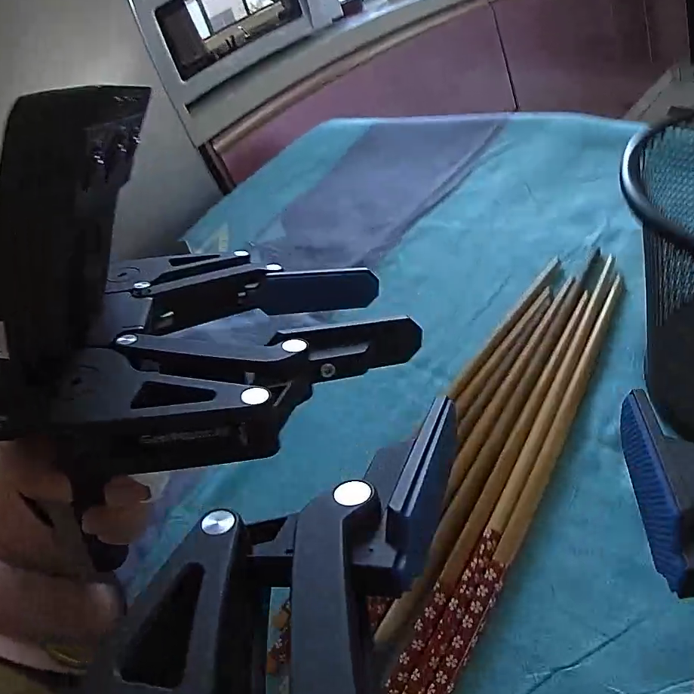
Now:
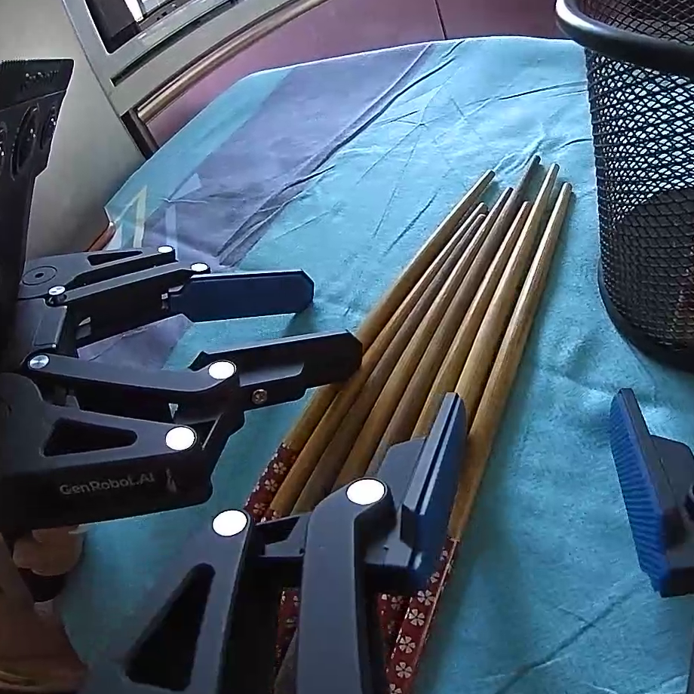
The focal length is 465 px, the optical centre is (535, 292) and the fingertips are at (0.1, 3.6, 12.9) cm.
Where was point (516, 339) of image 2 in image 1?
[568, 409]
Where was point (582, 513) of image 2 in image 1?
[615, 554]
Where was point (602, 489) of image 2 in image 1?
[633, 537]
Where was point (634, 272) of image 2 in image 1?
[673, 358]
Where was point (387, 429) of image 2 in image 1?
[463, 479]
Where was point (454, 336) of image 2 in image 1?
[522, 406]
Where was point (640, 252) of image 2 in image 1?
[679, 342]
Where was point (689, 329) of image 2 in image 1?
out of view
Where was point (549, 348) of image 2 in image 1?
[599, 422]
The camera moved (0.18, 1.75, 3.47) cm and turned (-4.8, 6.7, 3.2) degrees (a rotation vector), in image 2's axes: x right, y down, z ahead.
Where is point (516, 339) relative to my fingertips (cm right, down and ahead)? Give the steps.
Same point in image 1: (568, 409)
Lens distortion: too large to triangulate
Depth ≈ 14.5 cm
Right of the camera = (x − centre x) × depth ÷ focal length = (516 − 535) × 14.5 ÷ 465 = -0.6 cm
Down from the camera = (y − centre y) × depth ÷ focal length = (339 − 292) × 14.5 ÷ 465 = 1.5 cm
Offset = (right, down, depth) − fingertips = (-0.6, 1.5, 14.5) − (0.1, 3.6, 12.9) = (-0.7, -2.1, 1.6) cm
Between the fingers? no
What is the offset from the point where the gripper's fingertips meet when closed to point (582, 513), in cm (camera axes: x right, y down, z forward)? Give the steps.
Same point in image 1: (615, 554)
Lens distortion: too large to triangulate
Depth ≈ 11.0 cm
Right of the camera ≈ 1.2 cm
Down from the camera ≈ 5.7 cm
Offset = (right, down, depth) − fingertips = (1.2, 5.7, 11.0) − (0.1, 3.6, 12.9) = (1.1, 2.1, -1.9) cm
Between the fingers? maybe
